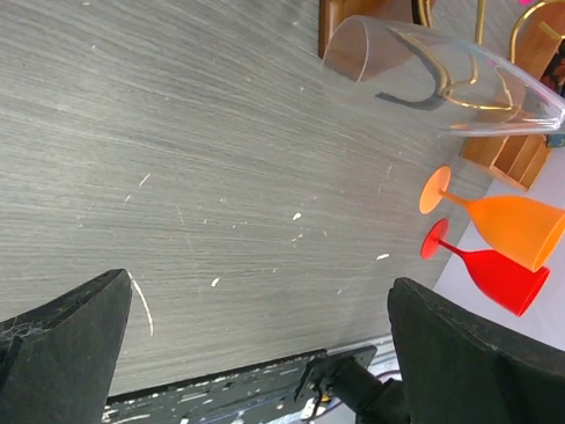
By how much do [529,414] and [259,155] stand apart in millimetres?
327

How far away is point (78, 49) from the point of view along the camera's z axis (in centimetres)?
24.7

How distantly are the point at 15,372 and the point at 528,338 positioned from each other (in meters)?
0.10

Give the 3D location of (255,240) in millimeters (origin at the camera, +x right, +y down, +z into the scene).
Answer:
(-26, 27, 429)

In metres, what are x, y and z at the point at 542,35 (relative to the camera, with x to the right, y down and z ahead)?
(0.347, -0.236, 0.621)

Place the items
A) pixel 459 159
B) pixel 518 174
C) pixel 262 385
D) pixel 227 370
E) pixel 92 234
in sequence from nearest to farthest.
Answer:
pixel 92 234 → pixel 227 370 → pixel 262 385 → pixel 459 159 → pixel 518 174

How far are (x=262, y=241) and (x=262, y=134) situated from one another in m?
0.11

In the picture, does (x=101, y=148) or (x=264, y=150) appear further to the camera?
(x=264, y=150)

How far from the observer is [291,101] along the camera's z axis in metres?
0.38

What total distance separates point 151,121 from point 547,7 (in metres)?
0.58

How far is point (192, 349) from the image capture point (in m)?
0.43

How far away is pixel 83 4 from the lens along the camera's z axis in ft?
0.79

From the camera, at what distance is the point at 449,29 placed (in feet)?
1.65

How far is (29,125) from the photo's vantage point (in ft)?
0.81

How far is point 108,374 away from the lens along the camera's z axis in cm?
12.7

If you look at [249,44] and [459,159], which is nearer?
[249,44]

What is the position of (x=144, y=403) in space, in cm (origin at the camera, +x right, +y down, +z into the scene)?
(-13.2, 18.3, 42.0)

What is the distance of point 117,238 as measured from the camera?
31.8cm

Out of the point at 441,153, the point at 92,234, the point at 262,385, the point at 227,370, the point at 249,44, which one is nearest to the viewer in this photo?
the point at 92,234

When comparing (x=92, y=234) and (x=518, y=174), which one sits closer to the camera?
(x=92, y=234)

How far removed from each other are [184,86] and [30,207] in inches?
4.90

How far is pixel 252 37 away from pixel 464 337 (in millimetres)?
282

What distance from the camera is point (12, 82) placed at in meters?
0.23
